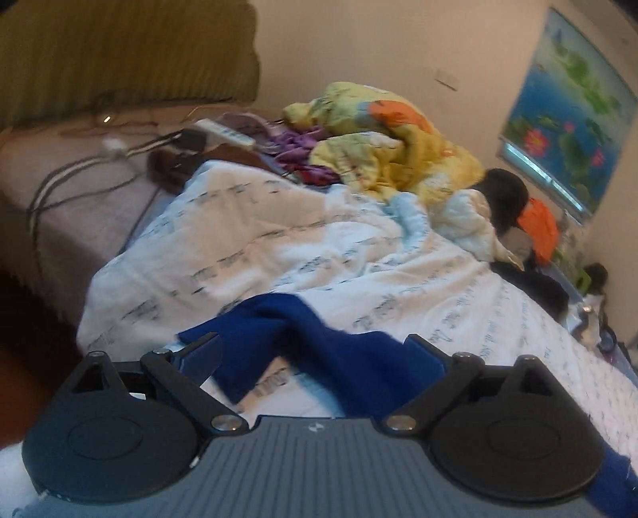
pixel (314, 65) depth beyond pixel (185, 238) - 5 feet
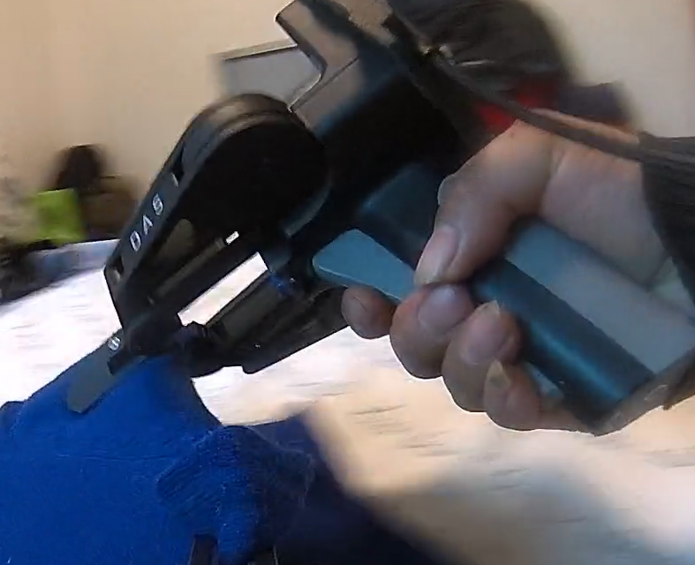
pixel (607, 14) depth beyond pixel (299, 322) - 5 feet
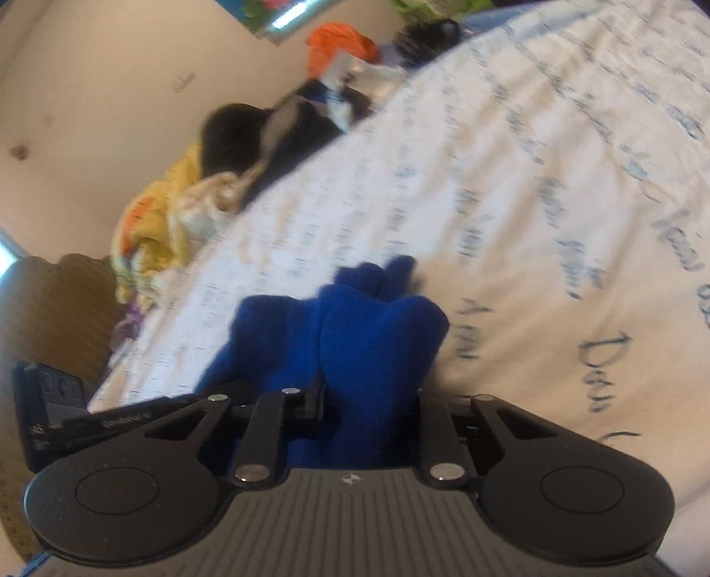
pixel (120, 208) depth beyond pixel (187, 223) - 4 feet
